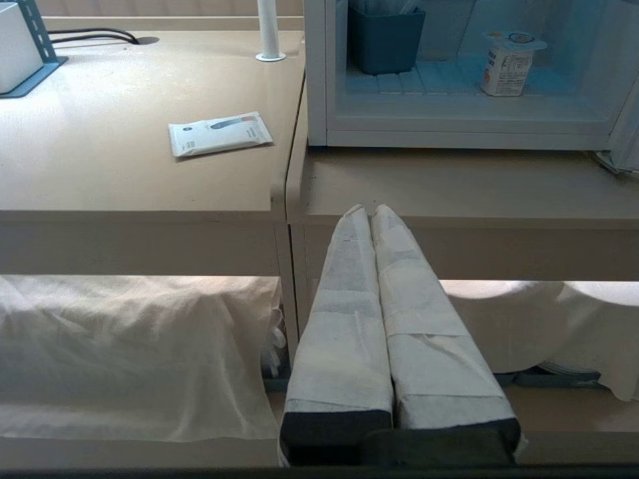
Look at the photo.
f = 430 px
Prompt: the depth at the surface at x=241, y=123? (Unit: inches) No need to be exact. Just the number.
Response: 23

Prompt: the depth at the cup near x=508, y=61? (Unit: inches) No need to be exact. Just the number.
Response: 20

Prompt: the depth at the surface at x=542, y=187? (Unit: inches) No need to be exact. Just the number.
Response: 19

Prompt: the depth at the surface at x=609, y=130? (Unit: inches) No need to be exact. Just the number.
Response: 19

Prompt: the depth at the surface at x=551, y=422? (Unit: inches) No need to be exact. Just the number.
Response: 31

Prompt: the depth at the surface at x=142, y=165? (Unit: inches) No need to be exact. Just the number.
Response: 21

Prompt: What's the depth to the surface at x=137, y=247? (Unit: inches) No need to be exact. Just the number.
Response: 19

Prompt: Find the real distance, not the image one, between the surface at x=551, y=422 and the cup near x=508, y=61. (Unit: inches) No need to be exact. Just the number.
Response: 25

